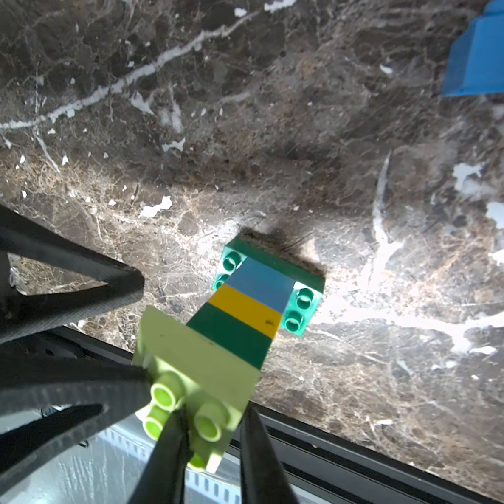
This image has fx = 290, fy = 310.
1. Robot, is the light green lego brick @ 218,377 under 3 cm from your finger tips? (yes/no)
Yes
